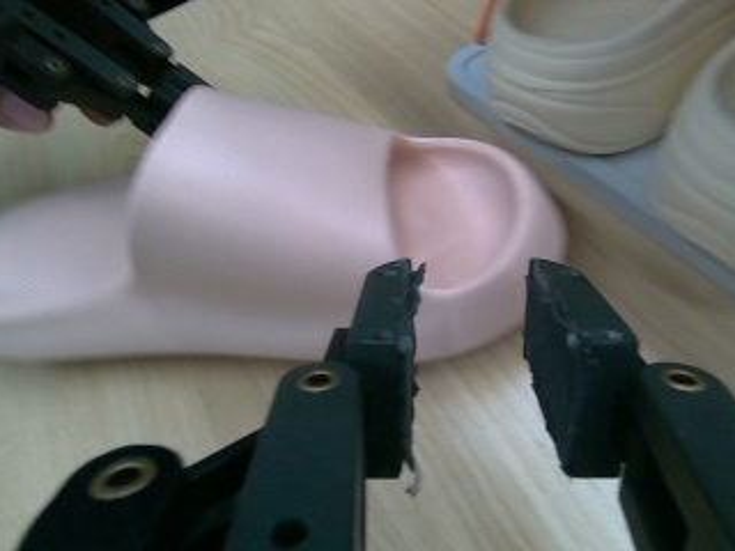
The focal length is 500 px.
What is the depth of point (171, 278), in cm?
18.0
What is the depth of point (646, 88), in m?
0.189
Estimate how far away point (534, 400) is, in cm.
17.2
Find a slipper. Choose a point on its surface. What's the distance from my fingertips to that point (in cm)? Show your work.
Where the fingertips would meet: at (470, 313), depth ≈ 11.2 cm
Slipper: at (210, 258), depth ≈ 17.3 cm
Forward = object depth - fingertip depth = 17.3 - 11.2 = 6.1 cm
Right of the fingertips ≈ -8.5 cm
Down from the fingertips ≈ -1.5 cm
Total distance = √(forward² + right² + down²) = √(6.1² + (-8.5)² + (-1.5)²) = 10.6 cm
